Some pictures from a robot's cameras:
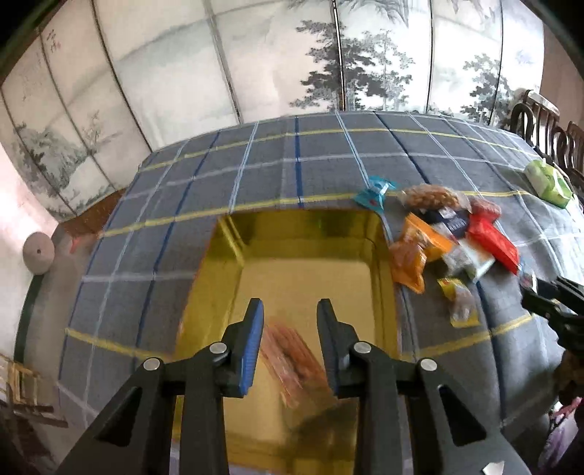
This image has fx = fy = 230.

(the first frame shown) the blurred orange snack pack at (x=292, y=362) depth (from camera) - 17 cm.
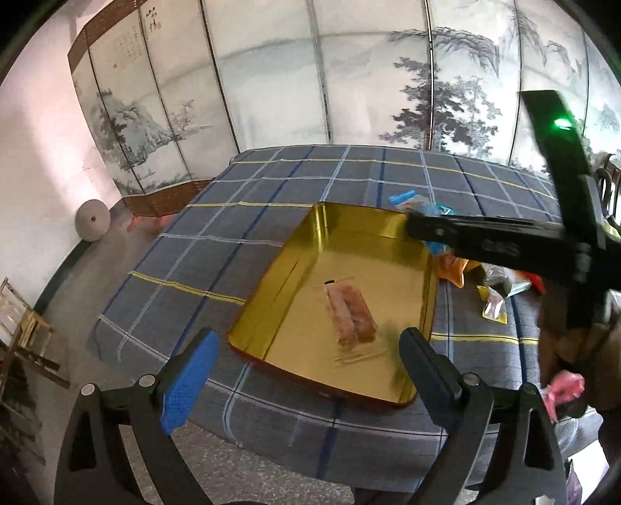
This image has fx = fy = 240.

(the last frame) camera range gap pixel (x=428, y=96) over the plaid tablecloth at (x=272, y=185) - 25 cm.
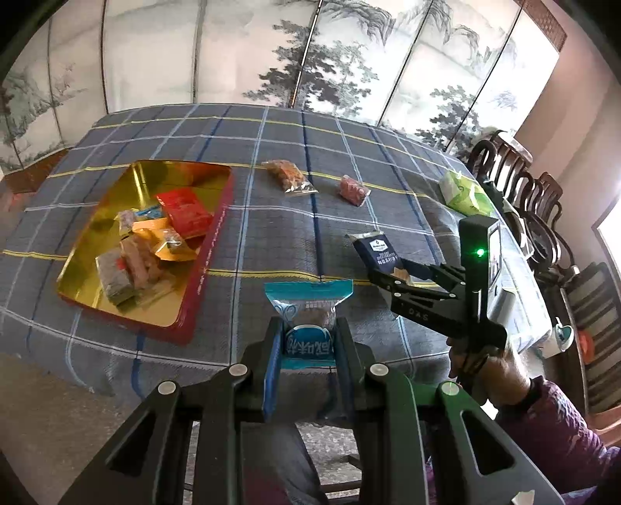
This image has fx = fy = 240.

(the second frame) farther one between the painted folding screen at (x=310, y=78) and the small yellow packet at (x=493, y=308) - The painted folding screen.
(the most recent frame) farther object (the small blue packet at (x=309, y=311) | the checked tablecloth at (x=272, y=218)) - The checked tablecloth.
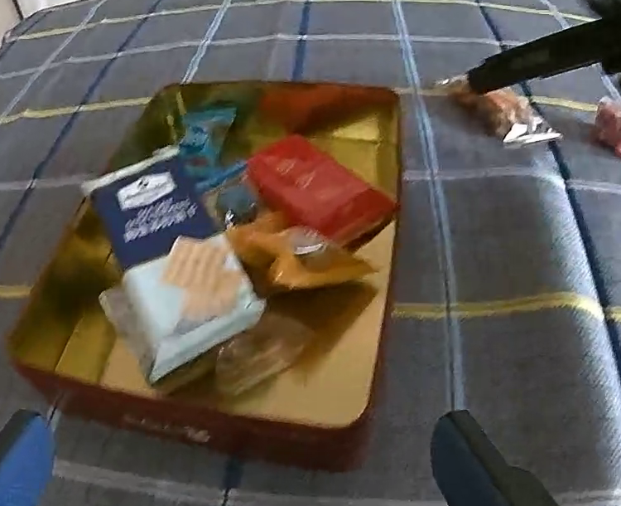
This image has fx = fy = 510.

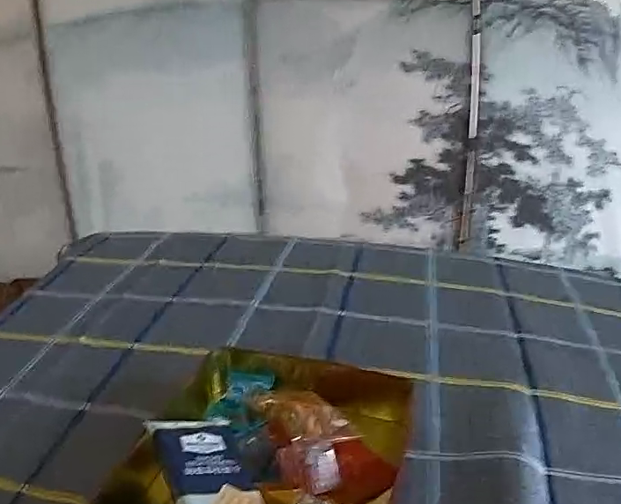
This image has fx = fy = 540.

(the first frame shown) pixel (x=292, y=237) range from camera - 27 cm.
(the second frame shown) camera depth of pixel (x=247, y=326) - 24 cm.
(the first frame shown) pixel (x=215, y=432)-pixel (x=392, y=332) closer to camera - Pixel (x=215, y=432).
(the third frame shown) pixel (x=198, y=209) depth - 29 cm.
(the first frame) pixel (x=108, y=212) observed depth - 126 cm.
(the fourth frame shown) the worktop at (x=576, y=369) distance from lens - 24 cm.
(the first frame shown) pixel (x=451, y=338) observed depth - 17 cm.
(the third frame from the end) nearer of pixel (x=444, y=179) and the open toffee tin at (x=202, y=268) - The open toffee tin at (x=202, y=268).
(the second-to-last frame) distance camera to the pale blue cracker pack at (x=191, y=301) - 23 cm.
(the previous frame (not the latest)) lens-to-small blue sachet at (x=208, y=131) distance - 35 cm.
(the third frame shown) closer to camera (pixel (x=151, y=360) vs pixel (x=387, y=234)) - Pixel (x=151, y=360).
